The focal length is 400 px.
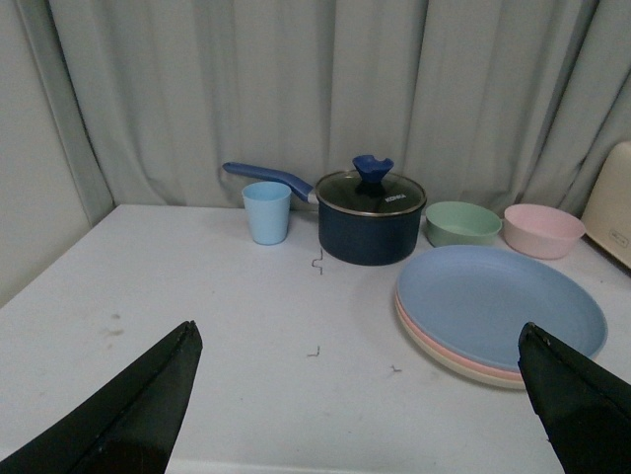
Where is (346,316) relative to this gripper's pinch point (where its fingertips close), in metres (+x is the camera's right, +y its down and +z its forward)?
(0.030, 0.070, 0.388)

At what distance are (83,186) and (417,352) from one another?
586 millimetres

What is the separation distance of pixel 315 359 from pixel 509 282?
285mm

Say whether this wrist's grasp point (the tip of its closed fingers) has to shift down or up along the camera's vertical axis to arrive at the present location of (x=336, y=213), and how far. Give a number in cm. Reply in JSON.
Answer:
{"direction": "up", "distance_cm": 6.2}

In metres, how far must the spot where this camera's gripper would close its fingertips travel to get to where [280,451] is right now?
0.289

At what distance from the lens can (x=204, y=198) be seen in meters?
0.733

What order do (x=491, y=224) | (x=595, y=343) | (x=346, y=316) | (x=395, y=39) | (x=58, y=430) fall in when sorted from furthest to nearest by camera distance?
(x=491, y=224) → (x=395, y=39) → (x=346, y=316) → (x=595, y=343) → (x=58, y=430)

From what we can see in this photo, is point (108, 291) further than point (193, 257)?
No

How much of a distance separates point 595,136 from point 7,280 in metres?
0.893

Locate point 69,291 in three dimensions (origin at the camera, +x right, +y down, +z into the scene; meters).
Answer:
(-0.332, 0.066, 0.527)

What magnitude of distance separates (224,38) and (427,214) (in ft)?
1.359

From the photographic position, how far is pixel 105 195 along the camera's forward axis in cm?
71.3

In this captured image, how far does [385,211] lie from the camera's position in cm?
54.3

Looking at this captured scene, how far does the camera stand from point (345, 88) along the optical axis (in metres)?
0.592

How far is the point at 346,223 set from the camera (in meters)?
0.556

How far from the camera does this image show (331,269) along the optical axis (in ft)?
1.899

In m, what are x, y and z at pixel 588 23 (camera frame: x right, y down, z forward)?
(0.383, -0.308, 0.548)

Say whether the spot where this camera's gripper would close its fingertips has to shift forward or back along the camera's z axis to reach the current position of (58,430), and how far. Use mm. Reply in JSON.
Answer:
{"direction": "back", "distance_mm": 38}

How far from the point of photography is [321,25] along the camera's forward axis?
0.553 metres

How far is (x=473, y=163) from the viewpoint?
663 mm

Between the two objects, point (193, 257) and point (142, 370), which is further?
point (193, 257)

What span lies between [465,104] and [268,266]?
384 mm

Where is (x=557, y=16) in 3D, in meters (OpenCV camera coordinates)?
(0.330, -0.308, 0.531)

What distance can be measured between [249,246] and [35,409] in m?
0.342

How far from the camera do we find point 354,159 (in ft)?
1.952

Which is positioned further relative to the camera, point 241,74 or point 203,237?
point 203,237

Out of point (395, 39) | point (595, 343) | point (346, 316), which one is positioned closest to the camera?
point (595, 343)
